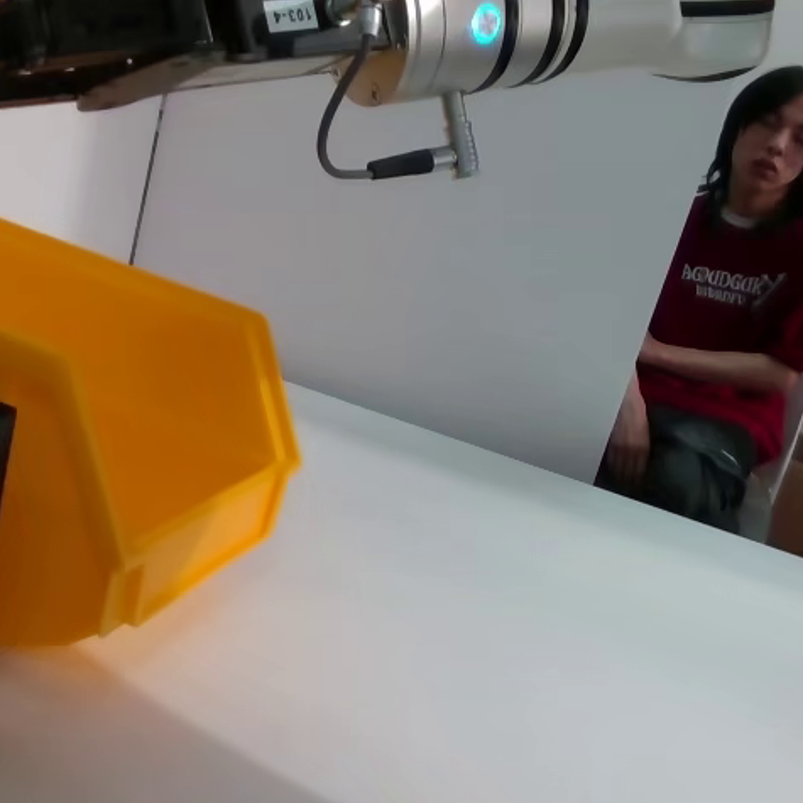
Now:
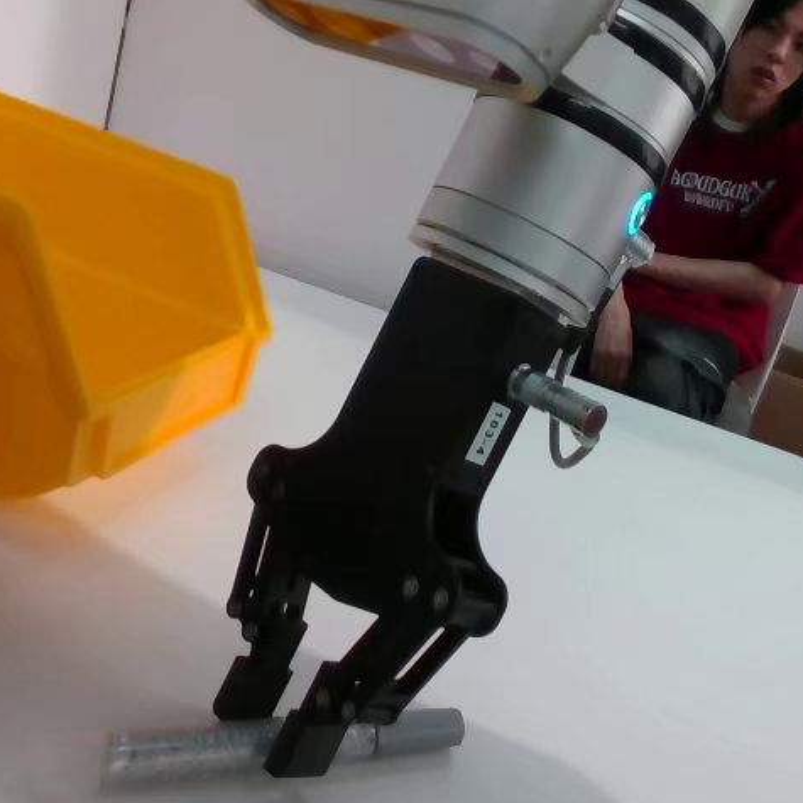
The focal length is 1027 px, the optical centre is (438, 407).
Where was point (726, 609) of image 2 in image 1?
[766, 741]
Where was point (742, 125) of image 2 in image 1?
[750, 221]
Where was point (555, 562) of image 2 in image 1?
[589, 693]
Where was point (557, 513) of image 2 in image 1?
[588, 638]
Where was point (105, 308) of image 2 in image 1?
[136, 442]
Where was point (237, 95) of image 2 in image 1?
[261, 216]
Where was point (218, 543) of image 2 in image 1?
[249, 685]
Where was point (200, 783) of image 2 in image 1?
out of view
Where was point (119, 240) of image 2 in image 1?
[151, 375]
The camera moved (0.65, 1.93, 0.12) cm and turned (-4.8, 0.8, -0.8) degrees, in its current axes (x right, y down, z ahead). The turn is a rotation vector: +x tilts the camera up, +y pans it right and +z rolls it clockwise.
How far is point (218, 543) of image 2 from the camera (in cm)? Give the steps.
In image 1: (249, 685)
Lens distortion: small
With the camera's turn undone = (249, 685) rotated by (4.8, -0.8, 0.8) degrees = (235, 592)
Parallax in y = 592 - 543 = 49 px
Pixels from centre = 592 - 407 = 185 px
Depth = (focal length × move down - pixels from centre × move ahead) / parallax = (1027 × 1.93 - 185 × 0.12) / 49 = (1982.11 - 22.2) / 49 = 1959.91 / 49 = 40.0 cm
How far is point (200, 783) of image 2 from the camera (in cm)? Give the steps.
In image 1: out of view, so can't triangulate
Estimated depth ≈ 28.8 cm
